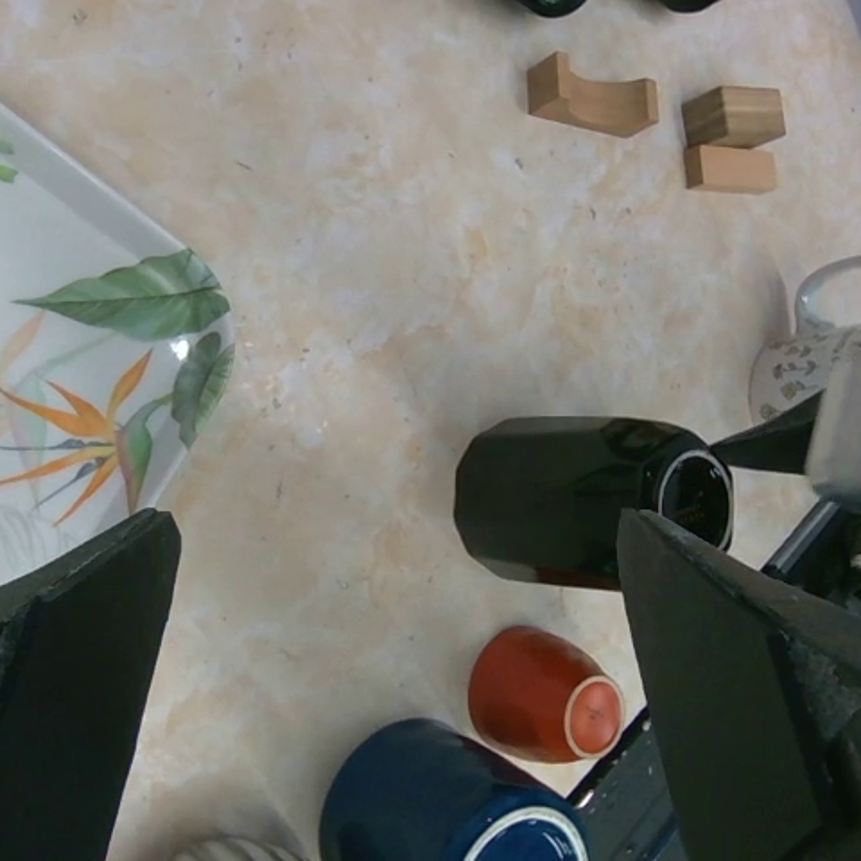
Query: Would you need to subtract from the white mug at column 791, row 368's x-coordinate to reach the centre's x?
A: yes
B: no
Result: A
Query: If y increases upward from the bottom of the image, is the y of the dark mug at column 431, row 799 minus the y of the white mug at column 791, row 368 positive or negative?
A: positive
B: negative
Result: B
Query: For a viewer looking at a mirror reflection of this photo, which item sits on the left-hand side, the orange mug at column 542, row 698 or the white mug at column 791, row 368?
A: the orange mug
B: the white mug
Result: B
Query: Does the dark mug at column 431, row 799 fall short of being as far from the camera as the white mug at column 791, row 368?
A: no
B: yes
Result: B
